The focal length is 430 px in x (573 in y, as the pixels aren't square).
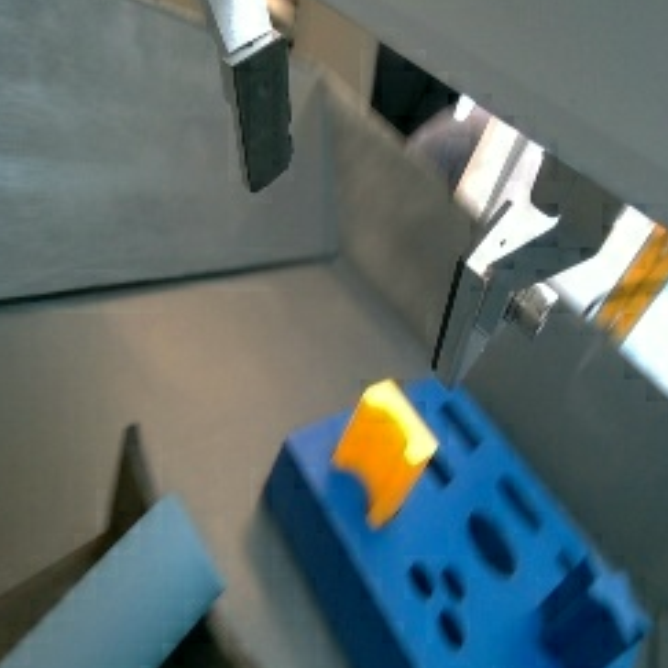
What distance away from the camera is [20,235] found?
32.0 centimetres

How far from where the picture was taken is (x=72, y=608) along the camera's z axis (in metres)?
0.168

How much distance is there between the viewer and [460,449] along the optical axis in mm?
383

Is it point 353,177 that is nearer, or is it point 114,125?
point 114,125

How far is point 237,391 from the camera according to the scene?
37.2 cm

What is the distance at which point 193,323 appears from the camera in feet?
1.314

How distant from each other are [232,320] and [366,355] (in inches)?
6.35

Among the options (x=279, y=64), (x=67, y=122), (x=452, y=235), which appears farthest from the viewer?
(x=452, y=235)

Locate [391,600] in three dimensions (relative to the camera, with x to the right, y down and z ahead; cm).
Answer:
(3.4, 11.8, 25.2)

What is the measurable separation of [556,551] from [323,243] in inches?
15.55

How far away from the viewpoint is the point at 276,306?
0.480 m

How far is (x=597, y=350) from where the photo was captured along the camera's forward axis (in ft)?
1.567

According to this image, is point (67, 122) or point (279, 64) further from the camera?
point (67, 122)

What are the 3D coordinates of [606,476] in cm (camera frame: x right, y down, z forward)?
(30.0, 11.8, 47.1)

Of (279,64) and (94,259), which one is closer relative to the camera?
(279,64)

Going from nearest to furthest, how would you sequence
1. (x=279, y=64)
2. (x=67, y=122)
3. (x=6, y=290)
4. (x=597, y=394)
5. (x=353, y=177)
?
(x=279, y=64) → (x=6, y=290) → (x=67, y=122) → (x=597, y=394) → (x=353, y=177)

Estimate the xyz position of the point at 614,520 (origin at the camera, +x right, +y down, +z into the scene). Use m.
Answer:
(0.306, 0.153, 0.467)

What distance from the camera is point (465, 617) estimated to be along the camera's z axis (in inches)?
10.61

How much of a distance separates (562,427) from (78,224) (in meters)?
0.518

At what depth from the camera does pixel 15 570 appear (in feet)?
0.718

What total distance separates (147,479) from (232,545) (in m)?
0.092

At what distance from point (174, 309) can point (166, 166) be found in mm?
110

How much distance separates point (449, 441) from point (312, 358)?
0.152m
